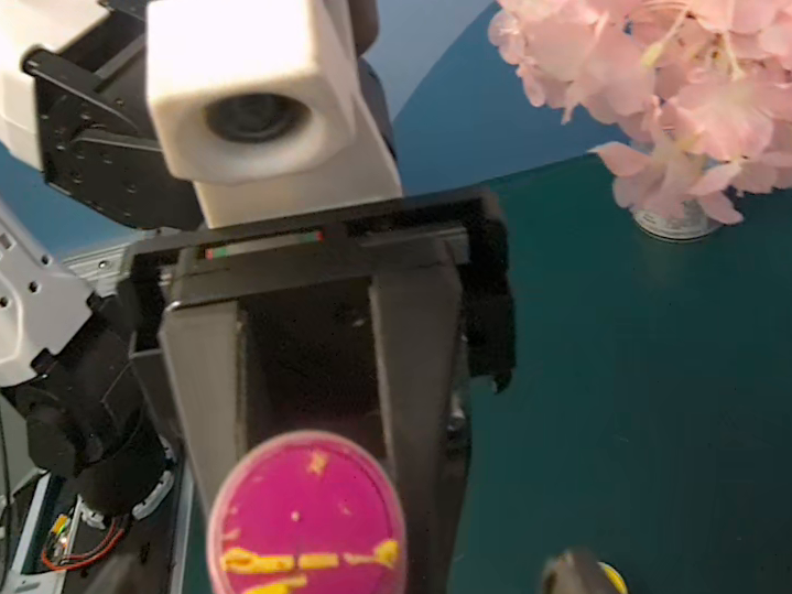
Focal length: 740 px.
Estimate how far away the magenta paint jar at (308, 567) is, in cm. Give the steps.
True size ≈ 2.9 cm
Opposite edges: (208, 567), (405, 567)
Size in the image = 405 - 208 = 197 px
Depth = focal length · true size / size in the image = 740 · 2.9 / 197 = 10.9 cm
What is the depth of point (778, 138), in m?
0.253
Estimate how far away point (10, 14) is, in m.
0.319
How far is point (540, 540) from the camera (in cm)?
44.7
